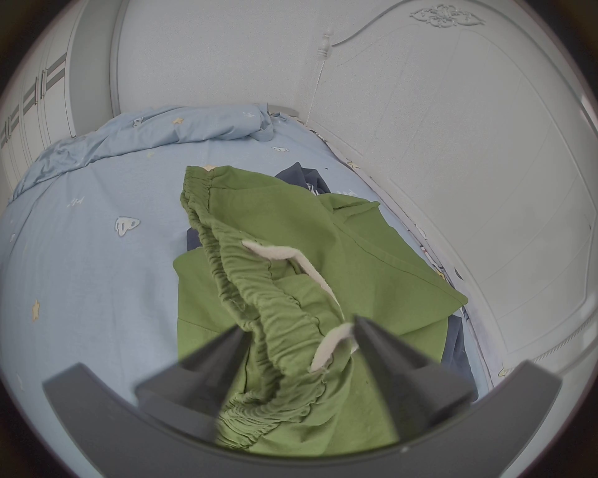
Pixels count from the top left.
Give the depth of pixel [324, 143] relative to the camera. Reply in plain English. The z-distance from the camera to pixel [324, 143] is 55.2 cm.
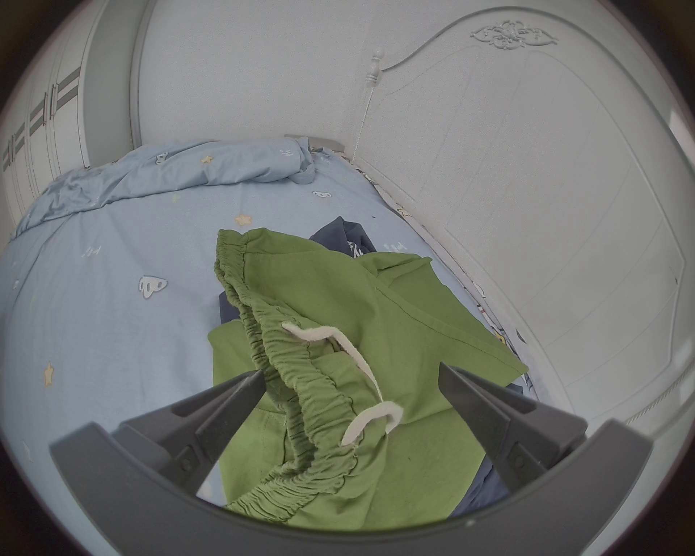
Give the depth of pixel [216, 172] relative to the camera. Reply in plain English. The z-distance from the camera to pixel [216, 172] is 38.3 cm.
